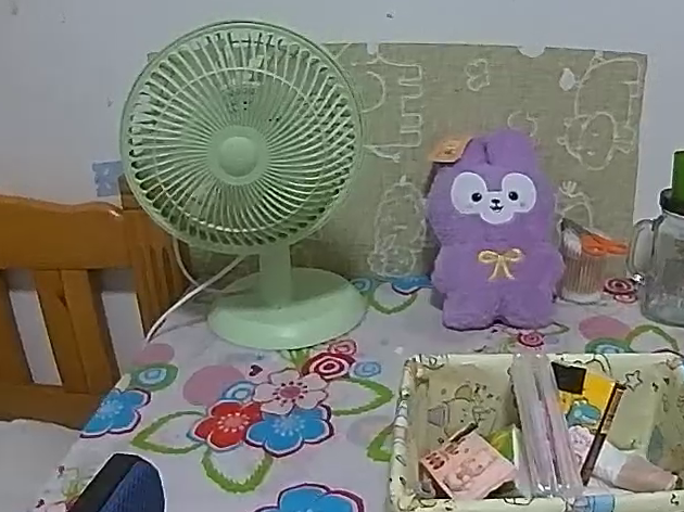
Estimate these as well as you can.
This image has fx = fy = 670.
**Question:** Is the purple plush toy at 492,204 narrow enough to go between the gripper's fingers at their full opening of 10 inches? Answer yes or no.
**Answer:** Yes

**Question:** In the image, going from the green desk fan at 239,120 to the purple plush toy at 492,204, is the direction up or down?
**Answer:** Down

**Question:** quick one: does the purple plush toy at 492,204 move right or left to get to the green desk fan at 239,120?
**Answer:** Left

